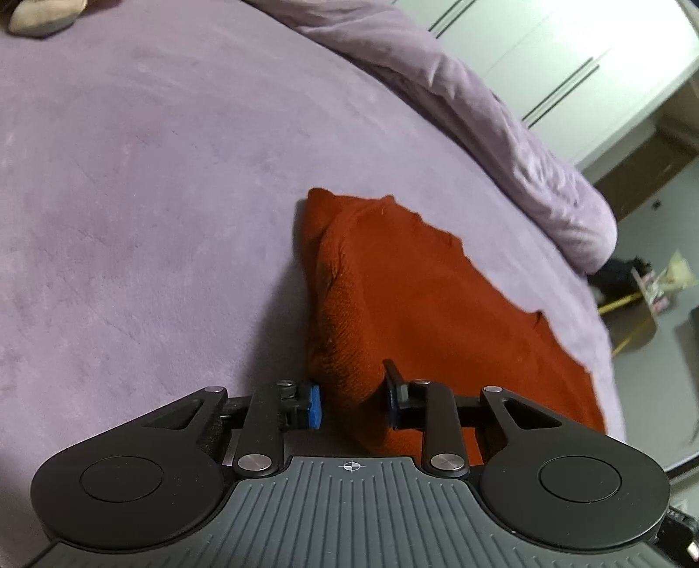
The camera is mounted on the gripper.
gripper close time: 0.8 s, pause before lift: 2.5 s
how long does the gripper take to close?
0.8 s
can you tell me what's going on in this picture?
a black two-fingered gripper is grasping a folded rust-red cloth lying on a purple bed cover, with white cabinets in the background.
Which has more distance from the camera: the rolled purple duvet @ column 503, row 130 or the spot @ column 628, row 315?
spot @ column 628, row 315
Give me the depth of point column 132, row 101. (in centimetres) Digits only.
19.3
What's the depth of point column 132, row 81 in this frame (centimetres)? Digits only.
20.4
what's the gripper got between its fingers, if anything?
it's pinching the edge of a rust-red piece of fabric.
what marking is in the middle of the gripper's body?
a small white diamond-shaped logo
